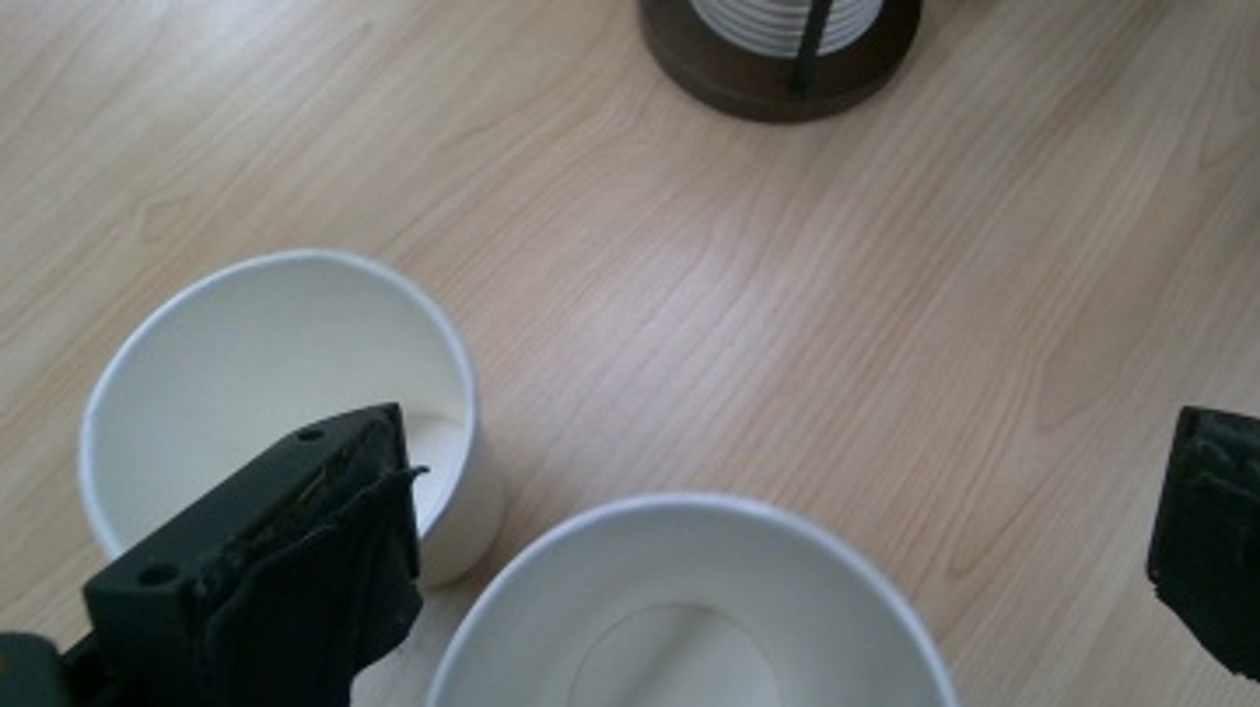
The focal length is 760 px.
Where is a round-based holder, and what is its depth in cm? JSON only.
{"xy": [747, 82], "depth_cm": 26.7}
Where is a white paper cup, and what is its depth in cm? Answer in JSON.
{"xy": [302, 337], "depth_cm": 17.2}
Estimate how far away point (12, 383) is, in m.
0.234
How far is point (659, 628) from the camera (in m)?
0.223
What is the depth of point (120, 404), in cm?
15.3
